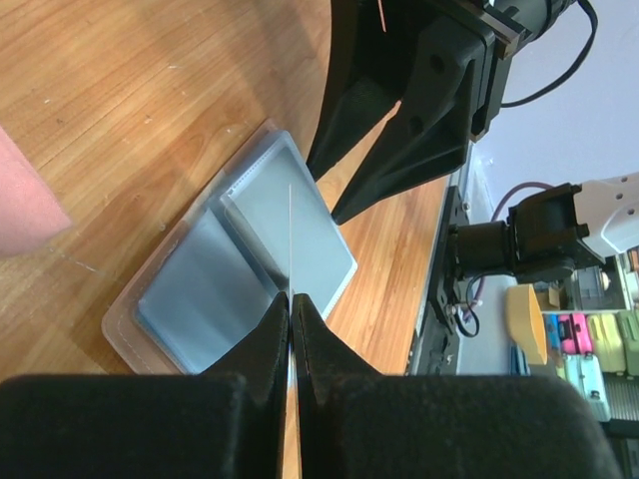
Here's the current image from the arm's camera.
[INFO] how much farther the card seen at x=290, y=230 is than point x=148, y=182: 5 centimetres
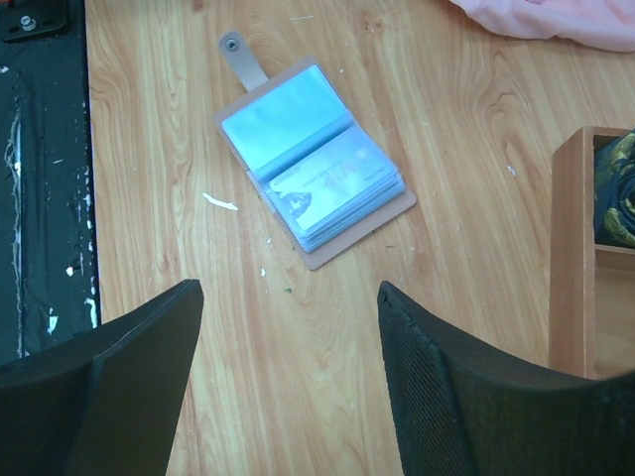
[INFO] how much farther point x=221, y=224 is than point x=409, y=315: 24 centimetres
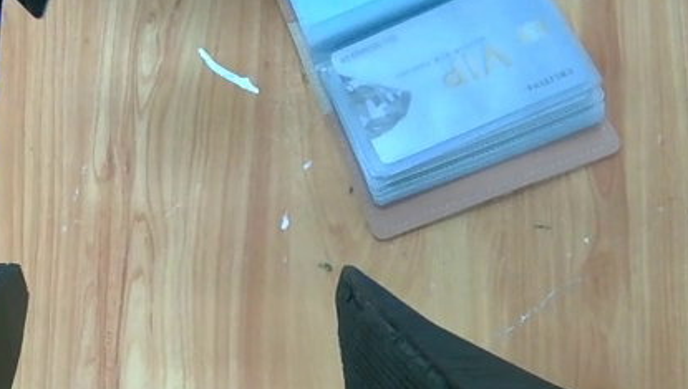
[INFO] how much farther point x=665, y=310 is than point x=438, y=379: 21 centimetres
